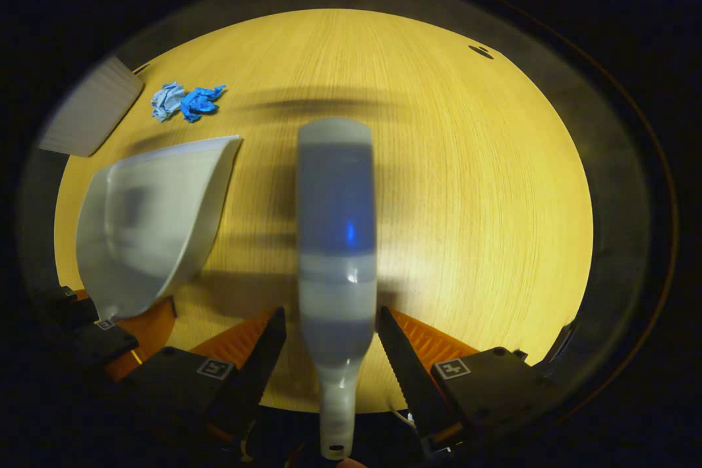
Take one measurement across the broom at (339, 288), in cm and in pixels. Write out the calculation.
Real size ≈ 4.2 cm
Edge pixels: (298, 289), (375, 288)
Apparent size = √((375 - 298)² + (289 - 288)²) = 77 px
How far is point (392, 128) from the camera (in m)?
0.13
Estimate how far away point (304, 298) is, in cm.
10.8
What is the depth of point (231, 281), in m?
0.14
